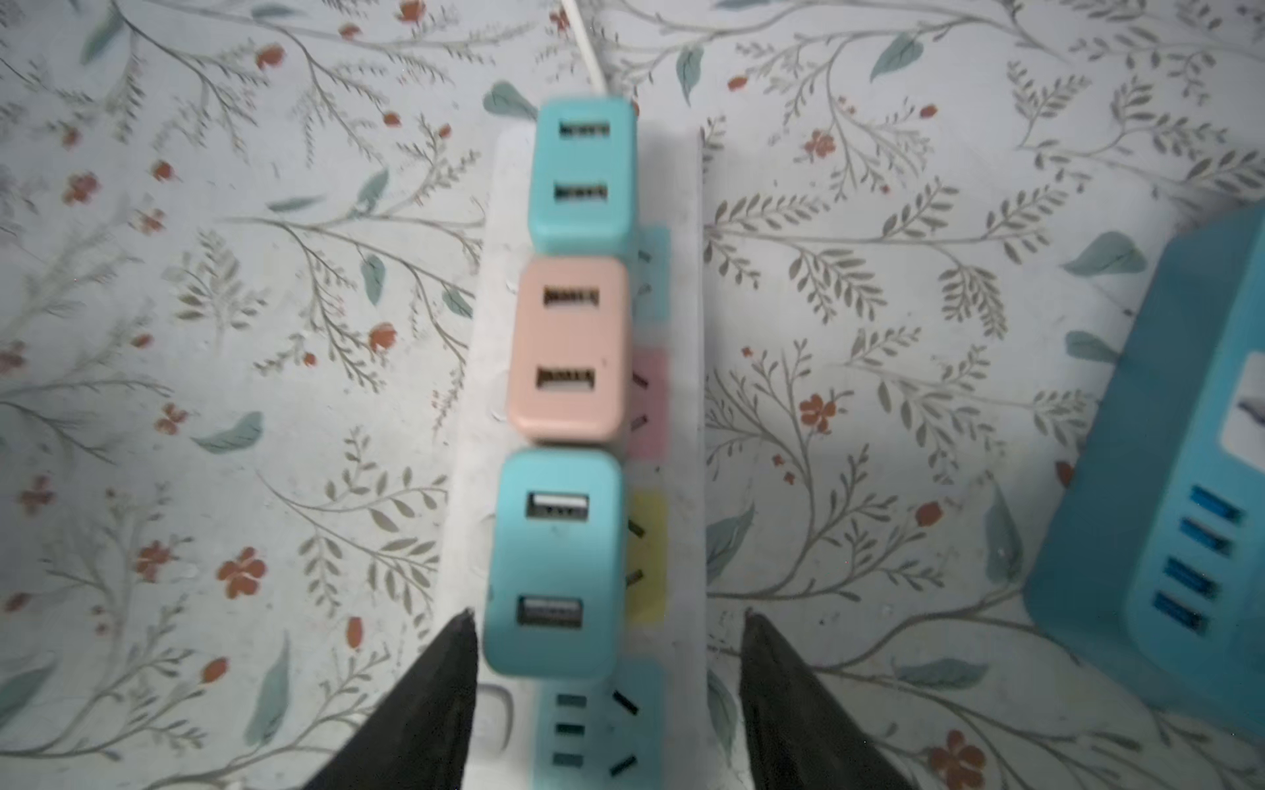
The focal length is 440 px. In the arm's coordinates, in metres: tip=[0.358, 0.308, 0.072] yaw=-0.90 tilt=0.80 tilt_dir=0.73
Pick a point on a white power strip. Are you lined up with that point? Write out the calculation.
White power strip: at (665, 632)
Spot straight below the gripper: (604, 637)
Offset right in the image ≈ 0.014 m
Offset up in the image ≈ -0.003 m
Image right, in the arm's axes = (cos(yaw), sin(yaw)) = (cos(-0.90), sin(-0.90)) = (0.622, -0.783)
Image up, in the arm's axes = (-sin(yaw), cos(yaw)) = (0.783, 0.622)
Move = offset right × image right + offset up × image up = 0.014 × (0.622, -0.783) + (-0.003) × (0.783, 0.622) = (0.006, -0.013) m
Goal = tip + move = (0.358, 0.308) + (0.006, -0.013) = (0.364, 0.295) m
Length of the move = √(0.006² + (-0.013)²) = 0.014 m
Lined up (within 0.02 m)? 0.014 < 0.02, so yes
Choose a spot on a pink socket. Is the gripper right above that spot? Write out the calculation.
Pink socket: at (573, 322)
Spot straight below the gripper: (604, 637)
Offset right in the image ≈ -0.006 m
Offset up in the image ≈ 0.061 m
Image right, in the arm's axes = (cos(yaw), sin(yaw)) = (cos(-0.90), sin(-0.90)) = (0.622, -0.783)
Image up, in the arm's axes = (-sin(yaw), cos(yaw)) = (0.783, 0.622)
Move = offset right × image right + offset up × image up = -0.006 × (0.622, -0.783) + 0.061 × (0.783, 0.622) = (0.044, 0.043) m
Goal = tip + move = (0.358, 0.308) + (0.044, 0.043) = (0.402, 0.351) m
Length of the move = √(0.044² + 0.043²) = 0.062 m
Lined up (within 0.02 m)? 0.062 ≥ 0.02, so no
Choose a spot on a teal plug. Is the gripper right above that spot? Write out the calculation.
Teal plug: at (582, 204)
Spot straight below the gripper: (604, 637)
Offset right in the image ≈ -0.004 m
Offset up in the image ≈ 0.089 m
Image right, in the arm's axes = (cos(yaw), sin(yaw)) = (cos(-0.90), sin(-0.90)) = (0.622, -0.783)
Image up, in the arm's axes = (-sin(yaw), cos(yaw)) = (0.783, 0.622)
Move = offset right × image right + offset up × image up = -0.004 × (0.622, -0.783) + 0.089 × (0.783, 0.622) = (0.067, 0.058) m
Goal = tip + move = (0.358, 0.308) + (0.067, 0.058) = (0.425, 0.366) m
Length of the move = √(0.067² + 0.058²) = 0.089 m
Lined up (within 0.02 m)? 0.089 ≥ 0.02, so no
